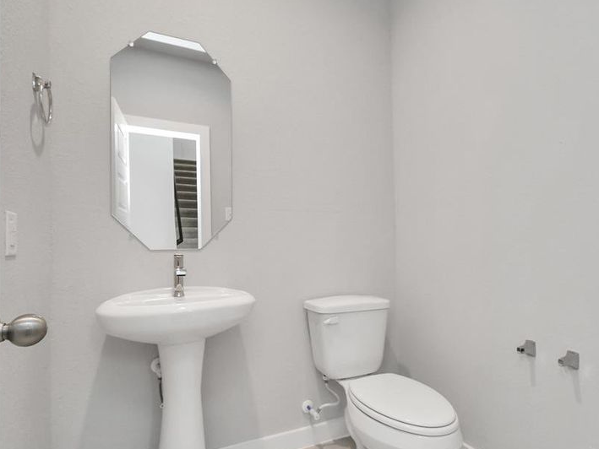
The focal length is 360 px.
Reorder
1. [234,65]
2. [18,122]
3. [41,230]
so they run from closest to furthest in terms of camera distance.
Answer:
[18,122]
[41,230]
[234,65]

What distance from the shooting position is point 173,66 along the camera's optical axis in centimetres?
159

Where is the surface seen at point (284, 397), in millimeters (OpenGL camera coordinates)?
(-73, -843, -1717)

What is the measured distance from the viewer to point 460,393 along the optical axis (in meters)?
1.58

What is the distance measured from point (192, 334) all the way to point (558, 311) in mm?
1262

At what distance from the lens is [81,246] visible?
1.40 metres

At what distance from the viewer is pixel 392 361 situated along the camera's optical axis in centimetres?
197

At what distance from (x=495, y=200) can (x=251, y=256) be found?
3.55ft

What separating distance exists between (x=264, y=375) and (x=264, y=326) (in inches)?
9.1

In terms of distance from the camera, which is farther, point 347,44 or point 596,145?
point 347,44

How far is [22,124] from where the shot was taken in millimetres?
1060

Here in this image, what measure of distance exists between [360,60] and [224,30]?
751mm

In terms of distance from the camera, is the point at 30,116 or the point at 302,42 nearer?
the point at 30,116

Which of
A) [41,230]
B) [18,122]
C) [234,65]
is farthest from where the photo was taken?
[234,65]

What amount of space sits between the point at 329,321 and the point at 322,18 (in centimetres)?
155

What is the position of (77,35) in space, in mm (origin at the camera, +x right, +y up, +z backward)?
(-862, 732, -1428)

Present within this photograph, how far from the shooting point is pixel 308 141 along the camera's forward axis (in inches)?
72.4

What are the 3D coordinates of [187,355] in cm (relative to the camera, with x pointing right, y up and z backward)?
(-40, -48, -128)

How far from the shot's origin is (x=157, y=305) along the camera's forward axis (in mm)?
1168

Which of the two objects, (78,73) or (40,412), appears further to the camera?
(78,73)

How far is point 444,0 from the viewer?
1.73 m

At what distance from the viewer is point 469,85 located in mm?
1591

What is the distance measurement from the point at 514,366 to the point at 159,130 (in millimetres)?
1741
